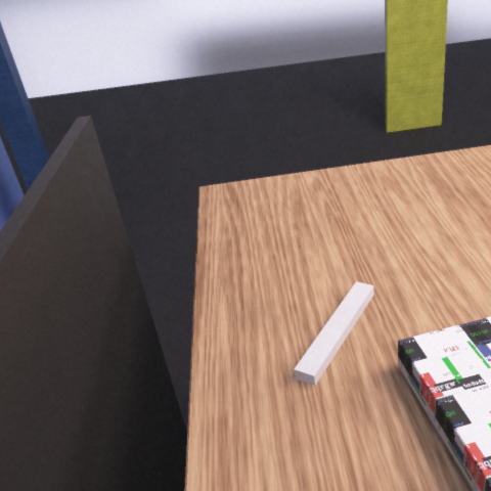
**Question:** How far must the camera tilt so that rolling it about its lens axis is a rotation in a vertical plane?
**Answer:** 31 degrees

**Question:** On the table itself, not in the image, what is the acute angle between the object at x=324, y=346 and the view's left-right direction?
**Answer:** 57 degrees

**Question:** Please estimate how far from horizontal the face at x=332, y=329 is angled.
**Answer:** 0 degrees

